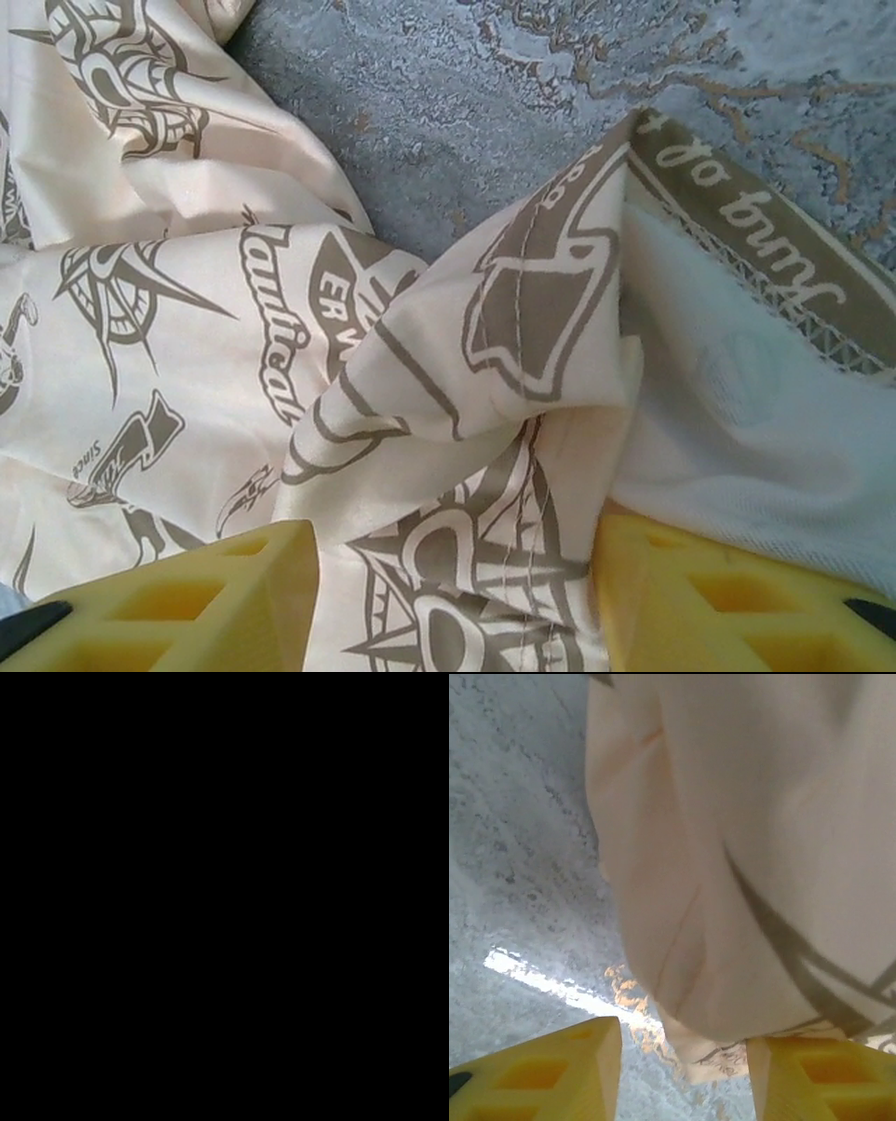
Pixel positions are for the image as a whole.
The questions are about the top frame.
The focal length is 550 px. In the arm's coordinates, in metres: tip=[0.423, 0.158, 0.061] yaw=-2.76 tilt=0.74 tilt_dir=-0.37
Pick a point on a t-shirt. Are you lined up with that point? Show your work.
T-shirt: at (520, 350)
Going straight down, the gripper lands at: (496, 522)
Error right in the picture ~ 0.014 m
Error up in the picture ~ 0.032 m
Picture right, in the arm's axes = (cos(yaw), sin(yaw)) = (cos(-2.76), sin(-2.76)) = (-0.928, -0.372)
Picture up, in the arm's axes = (-sin(yaw), cos(yaw)) = (0.372, -0.928)
Move = error right * picture right + error up * picture up = 0.014 * (-0.928, -0.372) + 0.032 * (0.372, -0.928) = (-0.001, -0.035) m
New position = tip + move = (0.423, 0.158) + (-0.001, -0.035) = (0.422, 0.123) m
Length of the move = sqrt((-0.001)**2 + (-0.035)**2) = 0.035 m
Lined up (within 0.02 m)? 0.035 >= 0.02, so no
